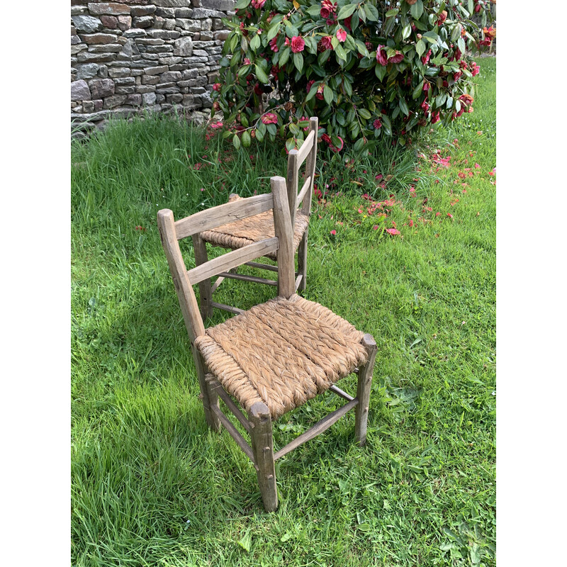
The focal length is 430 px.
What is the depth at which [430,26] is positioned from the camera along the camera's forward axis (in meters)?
2.98

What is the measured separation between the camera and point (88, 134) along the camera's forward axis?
3857 mm

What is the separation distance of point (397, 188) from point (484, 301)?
1295 millimetres

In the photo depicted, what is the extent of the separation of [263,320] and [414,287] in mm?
1344

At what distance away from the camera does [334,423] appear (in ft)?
5.81

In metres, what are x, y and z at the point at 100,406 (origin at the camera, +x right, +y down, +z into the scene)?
(-0.85, 0.57, 1.98)

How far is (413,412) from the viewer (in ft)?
6.57

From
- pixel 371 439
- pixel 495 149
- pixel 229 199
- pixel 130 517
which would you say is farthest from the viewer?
pixel 495 149

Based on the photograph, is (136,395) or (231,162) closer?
(136,395)

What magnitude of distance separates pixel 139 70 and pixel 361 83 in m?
2.13

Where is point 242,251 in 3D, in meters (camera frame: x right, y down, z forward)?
(-0.16, -0.12, 1.64)

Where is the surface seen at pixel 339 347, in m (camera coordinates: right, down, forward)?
(0.20, 0.23, 1.56)

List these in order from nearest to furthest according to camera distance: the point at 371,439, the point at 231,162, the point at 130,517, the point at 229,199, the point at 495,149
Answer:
the point at 130,517 → the point at 371,439 → the point at 229,199 → the point at 231,162 → the point at 495,149

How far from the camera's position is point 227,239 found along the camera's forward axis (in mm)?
2162

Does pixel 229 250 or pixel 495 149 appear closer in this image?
pixel 229 250

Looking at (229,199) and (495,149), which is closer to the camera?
(229,199)

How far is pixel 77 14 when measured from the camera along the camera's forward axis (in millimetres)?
3533

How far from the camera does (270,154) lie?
349 centimetres

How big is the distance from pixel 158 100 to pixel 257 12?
5.34 ft

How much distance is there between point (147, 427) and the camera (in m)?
1.83

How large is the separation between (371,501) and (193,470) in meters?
0.71

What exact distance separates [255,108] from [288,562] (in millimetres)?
3000

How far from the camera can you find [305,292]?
2.65 meters
